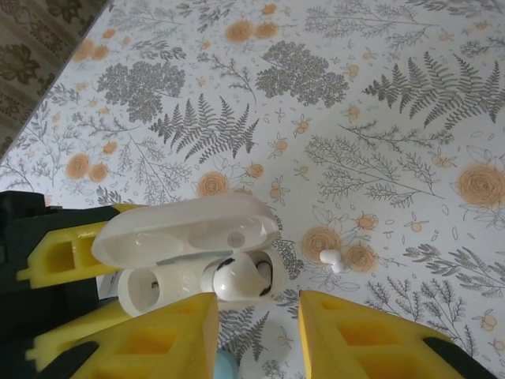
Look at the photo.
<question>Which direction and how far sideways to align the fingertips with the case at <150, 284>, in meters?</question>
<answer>0.040 meters left.</answer>
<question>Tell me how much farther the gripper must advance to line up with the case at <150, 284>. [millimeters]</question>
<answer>Roughly 20 millimeters.</answer>
